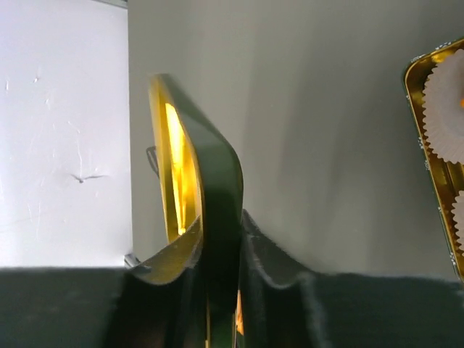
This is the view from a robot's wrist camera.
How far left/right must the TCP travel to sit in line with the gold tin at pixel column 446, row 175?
161 mm right

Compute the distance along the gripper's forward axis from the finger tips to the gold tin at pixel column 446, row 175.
52 mm

